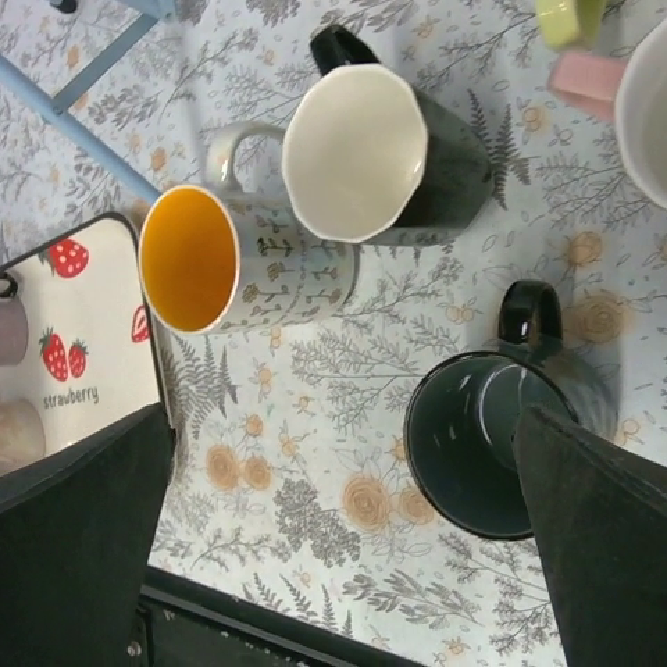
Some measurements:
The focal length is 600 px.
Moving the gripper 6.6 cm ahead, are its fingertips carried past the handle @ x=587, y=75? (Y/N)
N
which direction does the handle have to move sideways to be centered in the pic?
Left
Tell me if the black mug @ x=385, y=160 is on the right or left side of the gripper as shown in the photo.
Right
